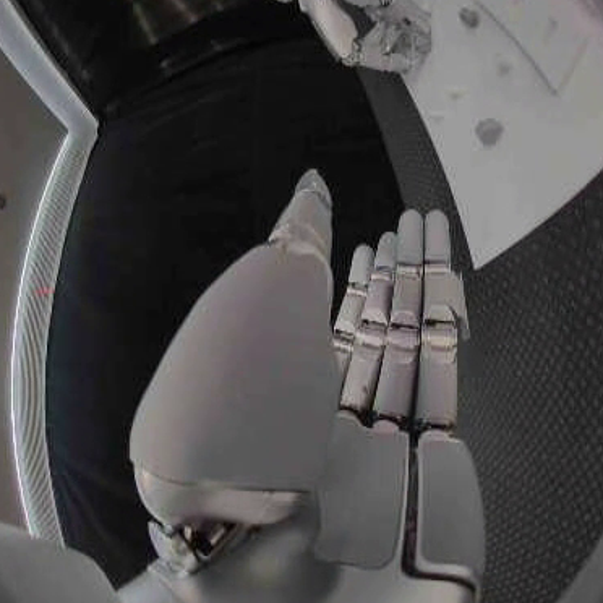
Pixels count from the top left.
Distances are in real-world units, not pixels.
Length of the straight line joining pixel [106, 200] and pixel [487, 208]? Answer: Between pixel [106, 200] and pixel [487, 208], the distance is 58.7in.
Tell me the distance from the viewpoint to pixel [227, 81]. Answer: From the lens, pixel [227, 81] is about 38.2in away.
Work out how far pixel [107, 167] is from the camera's viewpoint. Answer: Looking through the camera, pixel [107, 167] is about 37.3in away.
distance from camera to pixel [124, 193]? Answer: The camera depth at pixel [124, 193] is 34.6in.
Which object, pixel [487, 208] or pixel [106, 200], has more distance to the camera? Answer: Given pixel [487, 208] and pixel [106, 200], the farther one from the lens is pixel [106, 200].
What's the distance from my viewpoint to pixel [141, 65]? Answer: Relative to the camera, pixel [141, 65] sits at a depth of 35.7in.
I'd like the distance from the camera to pixel [446, 136]. Answer: Seen from the camera, pixel [446, 136] lies at a depth of 7.2in.
Q: distance between pixel [107, 167] and pixel [446, 136]? Answer: In the real scene, pixel [107, 167] and pixel [446, 136] are separated by 64.4in, point to point.
